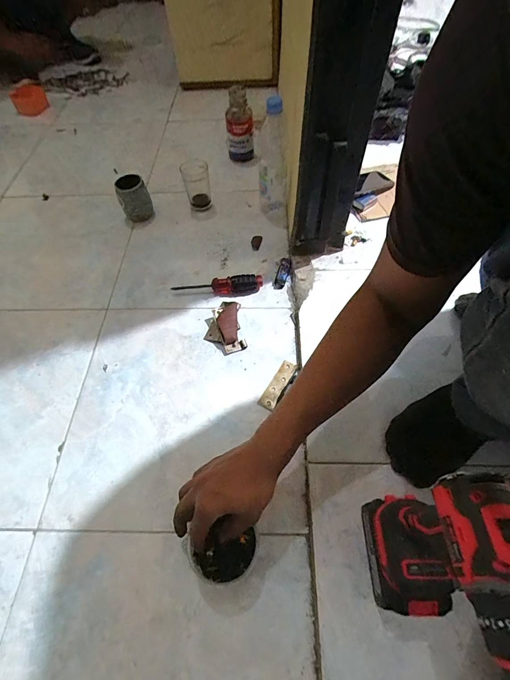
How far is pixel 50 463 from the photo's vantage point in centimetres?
52.2

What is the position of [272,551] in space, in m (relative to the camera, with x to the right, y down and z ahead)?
(0.024, 0.289, 0.449)

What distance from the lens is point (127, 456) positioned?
0.522 metres

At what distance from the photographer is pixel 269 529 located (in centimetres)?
46.3

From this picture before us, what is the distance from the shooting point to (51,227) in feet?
2.821

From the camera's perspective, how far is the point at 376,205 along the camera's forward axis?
0.805m

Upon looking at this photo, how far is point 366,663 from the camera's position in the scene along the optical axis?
374 millimetres

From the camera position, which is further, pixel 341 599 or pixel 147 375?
pixel 147 375

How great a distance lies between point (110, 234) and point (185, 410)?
52.8cm

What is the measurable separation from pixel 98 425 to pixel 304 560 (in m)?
0.378

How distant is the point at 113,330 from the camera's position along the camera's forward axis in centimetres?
66.1

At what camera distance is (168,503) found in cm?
48.1

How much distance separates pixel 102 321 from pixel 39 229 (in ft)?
1.270

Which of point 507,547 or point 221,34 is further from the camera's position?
point 221,34

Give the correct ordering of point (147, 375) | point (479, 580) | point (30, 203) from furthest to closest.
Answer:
point (30, 203)
point (147, 375)
point (479, 580)

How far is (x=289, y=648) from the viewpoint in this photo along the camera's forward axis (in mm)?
396

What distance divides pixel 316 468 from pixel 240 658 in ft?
0.780

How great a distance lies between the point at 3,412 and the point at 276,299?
537 millimetres

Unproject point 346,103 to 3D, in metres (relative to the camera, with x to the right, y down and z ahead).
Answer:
(0.135, -0.347, 0.483)

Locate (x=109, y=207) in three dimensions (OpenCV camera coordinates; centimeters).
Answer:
(-39.5, -35.9, 89.4)

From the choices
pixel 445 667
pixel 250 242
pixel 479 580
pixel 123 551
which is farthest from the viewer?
pixel 250 242

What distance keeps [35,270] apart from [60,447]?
17.27 inches
